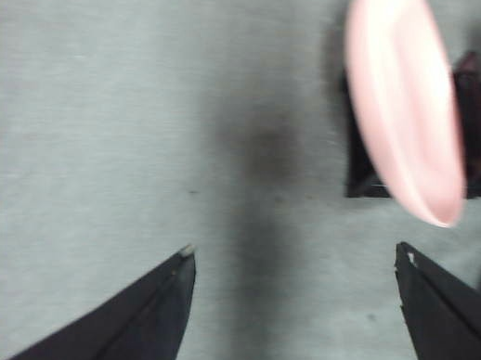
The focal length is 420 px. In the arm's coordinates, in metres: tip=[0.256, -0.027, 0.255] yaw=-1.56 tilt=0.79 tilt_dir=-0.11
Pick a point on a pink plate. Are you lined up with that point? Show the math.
Pink plate: pixel (402, 91)
Going straight down, the gripper lands at: (261, 313)
Error right in the image ~ 0.115 m
Error up in the image ~ 0.180 m
Image right, in the arm's axes = (cos(yaw), sin(yaw)) = (cos(-1.56), sin(-1.56)) = (0.011, -1.000)
Image up, in the arm's axes = (-sin(yaw), cos(yaw)) = (1.000, 0.011)
Move = error right * image right + error up * image up = 0.115 * (0.011, -1.000) + 0.180 * (1.000, 0.011) = (0.181, -0.113) m
New position = tip + move = (0.256, -0.027) + (0.181, -0.113) = (0.437, -0.140) m
Length of the move = sqrt(0.181**2 + (-0.113)**2) = 0.213 m
Lined up (within 0.02 m)? 0.213 >= 0.02, so no
